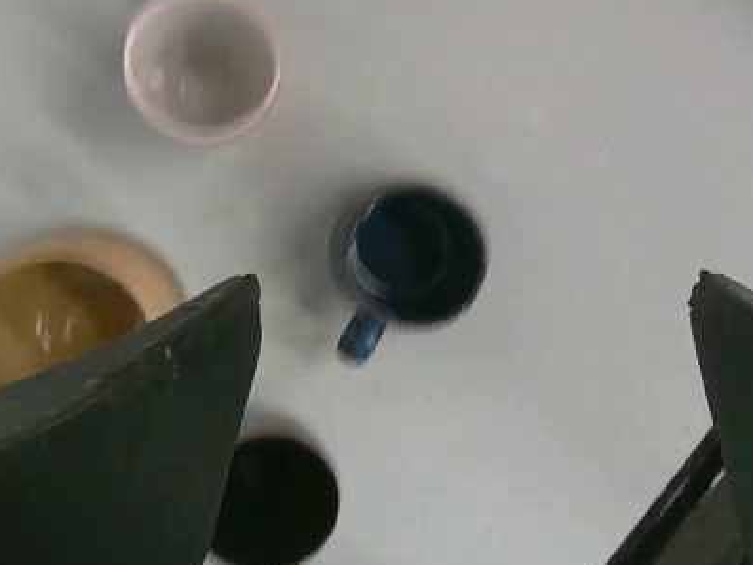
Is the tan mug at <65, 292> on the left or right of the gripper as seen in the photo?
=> Left
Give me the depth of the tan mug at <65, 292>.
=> 39.1 centimetres
